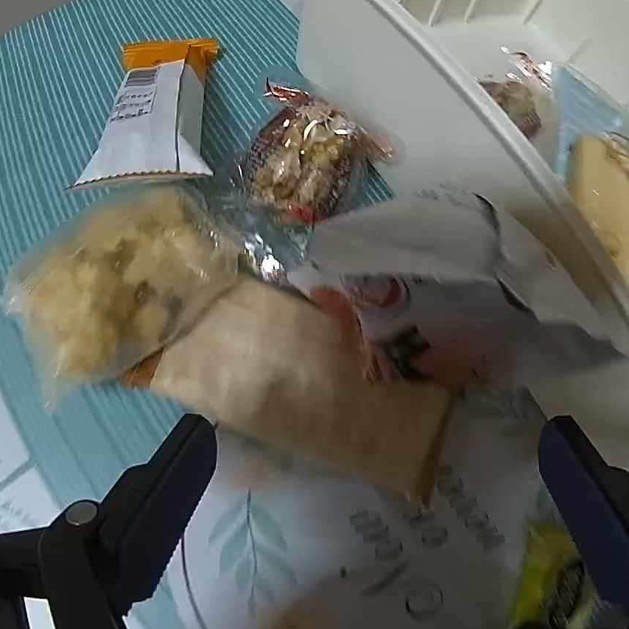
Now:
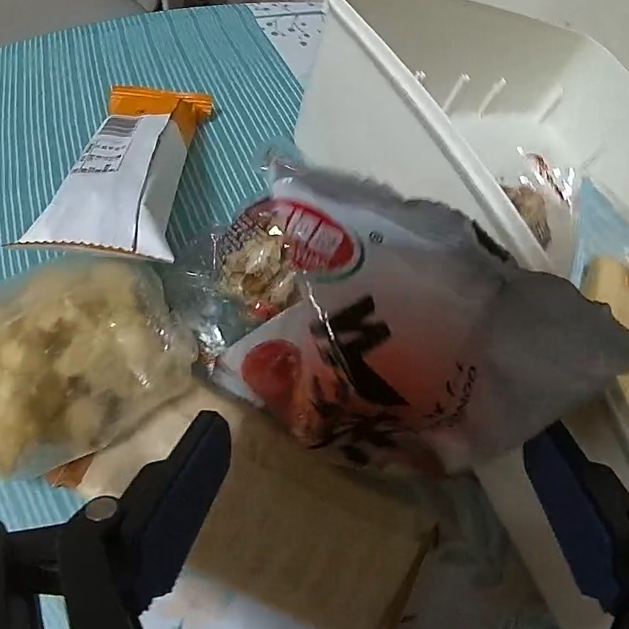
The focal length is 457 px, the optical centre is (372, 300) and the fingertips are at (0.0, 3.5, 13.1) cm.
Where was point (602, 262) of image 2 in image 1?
[584, 140]
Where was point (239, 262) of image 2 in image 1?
[265, 176]
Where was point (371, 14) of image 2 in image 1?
out of view
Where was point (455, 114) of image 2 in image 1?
[441, 23]
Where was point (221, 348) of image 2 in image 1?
[262, 250]
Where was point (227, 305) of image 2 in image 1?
[262, 214]
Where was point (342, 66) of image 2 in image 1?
[330, 0]
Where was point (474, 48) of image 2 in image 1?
out of view
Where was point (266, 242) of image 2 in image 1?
[285, 154]
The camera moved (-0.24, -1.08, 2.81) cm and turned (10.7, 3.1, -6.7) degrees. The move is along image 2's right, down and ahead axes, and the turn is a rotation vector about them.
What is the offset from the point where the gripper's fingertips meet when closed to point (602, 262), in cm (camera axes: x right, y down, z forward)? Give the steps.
Match in image 1: (584, 140)
Lens distortion: too large to triangulate
Estimated depth ≈ 17.3 cm
Right of the camera ≈ 9.6 cm
Down from the camera ≈ -1.6 cm
Offset = (right, down, depth) - fingertips = (9.6, -1.6, 17.3) - (0.0, 3.5, 13.1) = (9.6, -5.1, 4.2) cm
Is that point where the fingertips would close? no
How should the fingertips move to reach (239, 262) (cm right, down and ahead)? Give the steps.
Match in image 1: (265, 176)
Lens distortion: too large to triangulate
Estimated depth ≈ 15.4 cm
Right of the camera ≈ -4.7 cm
Down from the camera ≈ -1.3 cm
Offset = (right, down, depth) - fingertips = (-4.7, -1.3, 15.4) - (0.0, 3.5, 13.1) = (-4.7, -4.8, 2.3) cm
Is that point where the fingertips would close? no
